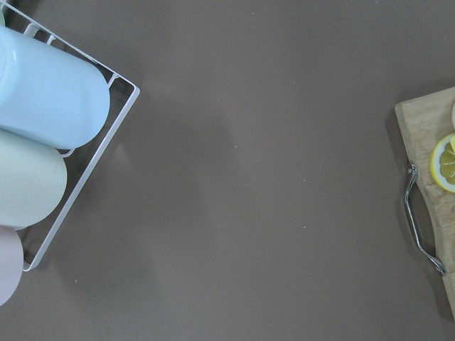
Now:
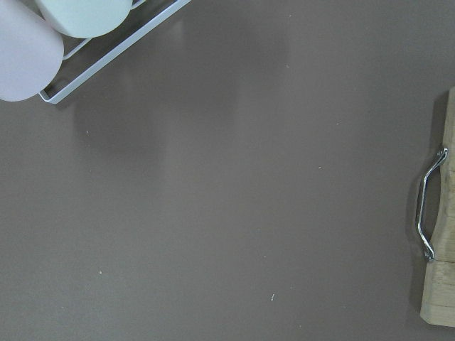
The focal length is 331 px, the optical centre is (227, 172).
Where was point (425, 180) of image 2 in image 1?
[407, 201]
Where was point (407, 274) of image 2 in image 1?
[428, 293]
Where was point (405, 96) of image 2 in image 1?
[356, 130]
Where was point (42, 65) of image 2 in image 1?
[6, 268]
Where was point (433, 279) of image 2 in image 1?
[453, 292]
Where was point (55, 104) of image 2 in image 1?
[36, 266]
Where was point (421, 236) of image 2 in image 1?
[426, 254]
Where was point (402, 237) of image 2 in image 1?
[409, 261]
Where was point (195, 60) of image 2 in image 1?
[149, 175]
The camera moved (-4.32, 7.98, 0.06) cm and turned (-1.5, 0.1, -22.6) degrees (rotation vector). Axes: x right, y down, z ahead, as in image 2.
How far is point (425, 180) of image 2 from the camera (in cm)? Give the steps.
Match in image 1: (407, 201)
Lens distortion: small
With the camera's turn undone = (407, 201) rotated by (1.5, -0.1, 22.6) degrees = (382, 259)
Parallax in y = 259 − 180 = 79 px
Pixels from centre = 259 − 172 = 87 px
Depth = (focal length × move down − pixels from centre × move ahead) / parallax = (331 × 7.98 − 87 × 0.06) / 79 = (2641.38 − 5.22) / 79 = 2636.16 / 79 = 33.4 cm
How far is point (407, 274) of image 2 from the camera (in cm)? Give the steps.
Match in image 1: (428, 293)
Lens distortion: small
With the camera's turn undone = (428, 293) rotated by (1.5, -0.1, 22.6) degrees = (365, 350)
Parallax in y = 350 − 274 = 76 px
Pixels from centre = 350 − 172 = 178 px
Depth = (focal length × move down − pixels from centre × move ahead) / parallax = (331 × 7.98 − 178 × 0.06) / 76 = (2641.38 − 10.68) / 76 = 2630.7 / 76 = 34.6 cm
